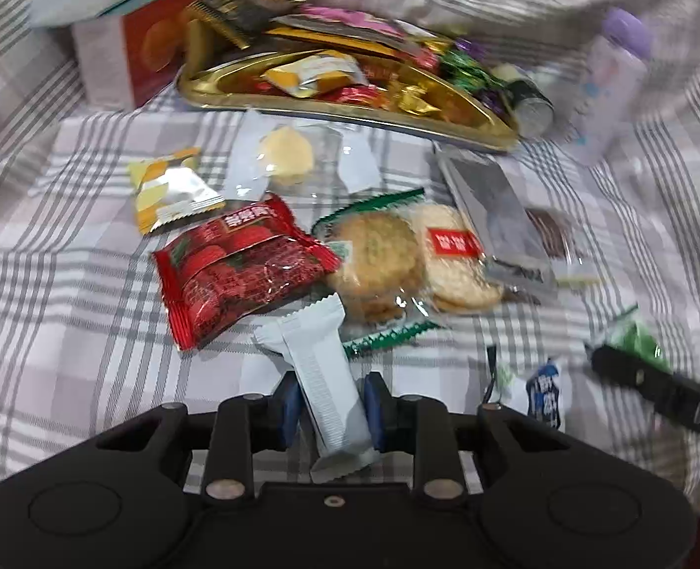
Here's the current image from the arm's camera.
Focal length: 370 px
spatial distance the white wafer packet seen at [325, 393] to the red strawberry-print packet seen at [239, 264]	7 cm.
foreground pick, point [470, 133] vs the white wafer packet seen at [325, 393]	The white wafer packet seen at [325, 393].
point [470, 133] → point [137, 324] length	27 cm.
